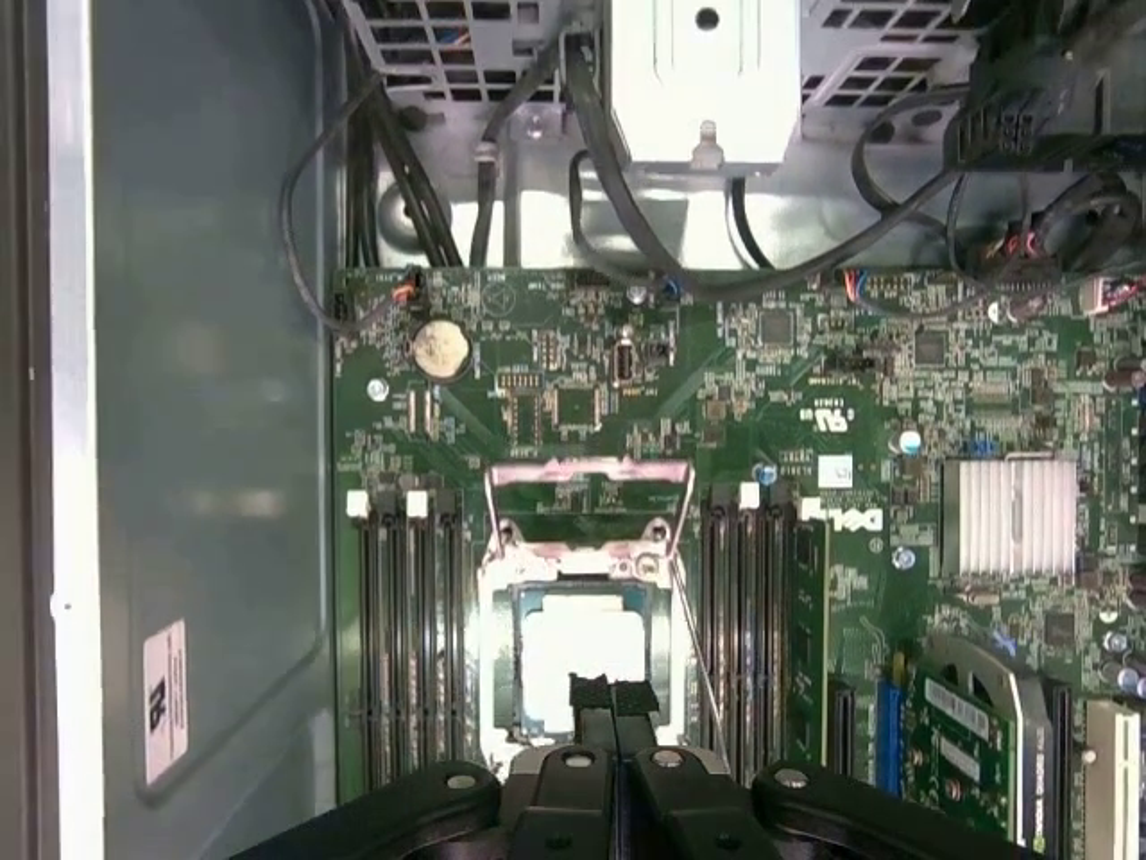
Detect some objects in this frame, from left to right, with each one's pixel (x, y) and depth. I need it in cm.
- black cable: [287, 228], 21.6 cm
- black memory slot: [371, 694], 26.0 cm
- black memory slot: [393, 531], 25.7 cm
- black memory slot: [421, 529], 25.7 cm
- black memory slot: [448, 515], 25.0 cm
- black cable: [545, 65], 23.0 cm
- black cable: [588, 251], 25.9 cm
- black cable: [593, 122], 18.6 cm
- black memory slot: [715, 577], 26.2 cm
- black cable: [738, 185], 26.8 cm
- black memory slot: [751, 749], 26.5 cm
- black memory slot: [778, 540], 26.1 cm
- black memory slot: [840, 731], 25.9 cm
- green circuit board: [847, 418], 26.5 cm
- black cable: [872, 194], 25.0 cm
- blue connector: [889, 706], 25.9 cm
- green expansion card: [903, 556], 26.4 cm
- silver heat sink: [1014, 516], 25.7 cm
- black memory slot: [1059, 696], 25.8 cm

